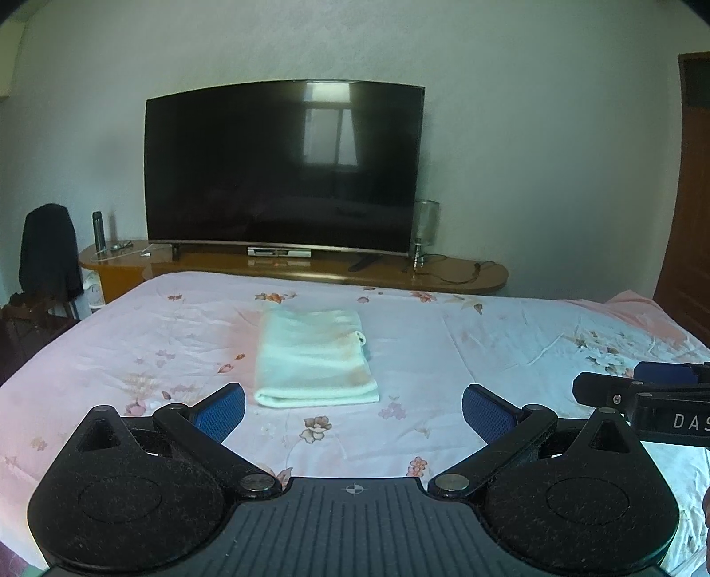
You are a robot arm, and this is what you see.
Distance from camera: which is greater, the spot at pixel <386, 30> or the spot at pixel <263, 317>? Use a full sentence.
Between the spot at pixel <263, 317> and the spot at pixel <386, 30>, the one that lies farther from the camera is the spot at pixel <386, 30>.

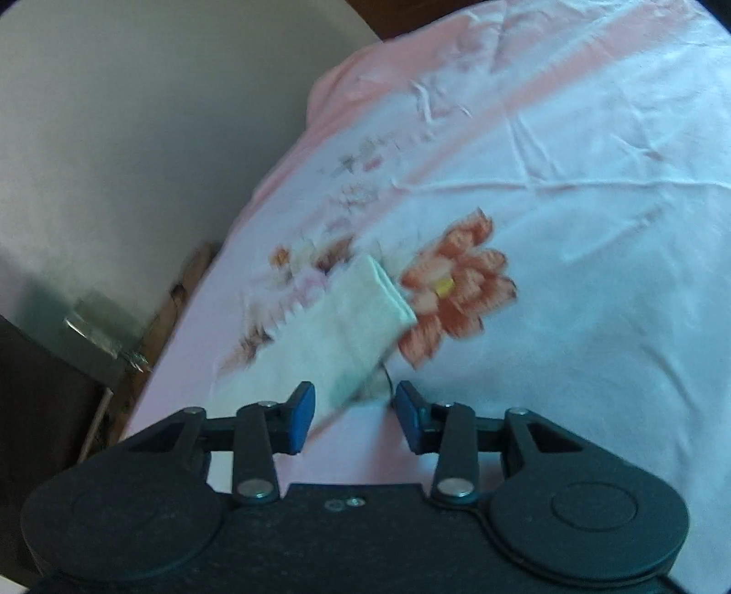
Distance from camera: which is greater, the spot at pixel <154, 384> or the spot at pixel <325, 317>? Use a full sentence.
Between the spot at pixel <325, 317> and the spot at pixel <154, 384>, the one that lies farther from the camera is the spot at pixel <154, 384>.

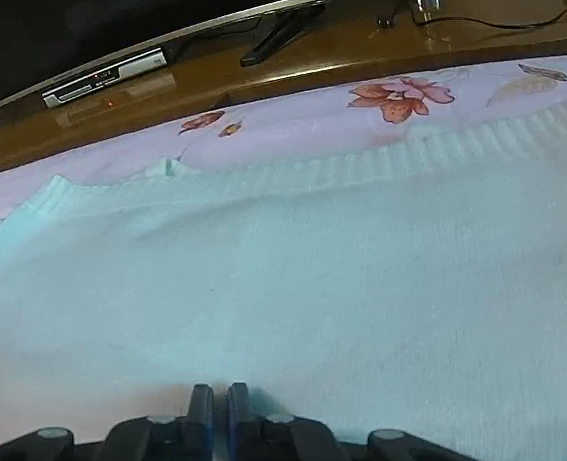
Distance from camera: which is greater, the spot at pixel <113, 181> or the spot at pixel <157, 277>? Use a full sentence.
Between the spot at pixel <157, 277> and the spot at pixel <113, 181>, the one that lies farther from the camera is the spot at pixel <113, 181>.

